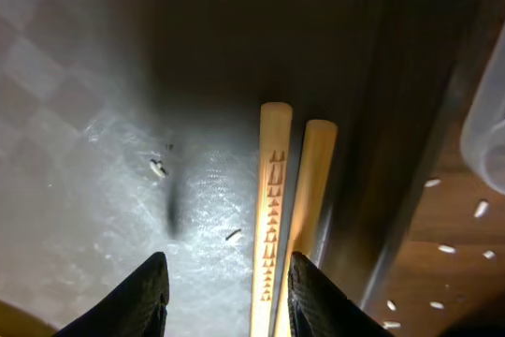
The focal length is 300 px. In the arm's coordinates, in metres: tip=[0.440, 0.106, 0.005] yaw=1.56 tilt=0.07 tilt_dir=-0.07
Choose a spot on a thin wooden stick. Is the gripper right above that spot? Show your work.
Thin wooden stick: pixel (276, 111)
Where the gripper would land: (224, 250)
Error right in the picture ≈ 0.013 m
Error up in the picture ≈ 0.052 m
Picture right, in the arm's axes = (cos(yaw), sin(yaw)) = (cos(1.56), sin(1.56)) = (0.011, 1.000)
Picture up, in the arm's axes = (-sin(yaw), cos(yaw)) = (-1.000, 0.011)
Move = error right × picture right + error up × picture up = 0.013 × (0.011, 1.000) + 0.052 × (-1.000, 0.011) = (-0.052, 0.014) m
Target = tip + move = (0.440, 0.106) + (-0.052, 0.014) = (0.388, 0.120) m
Distance to move = √((-0.052)² + 0.014²) = 0.054 m
Lined up (within 0.02 m)? 0.054 ≥ 0.02, so no
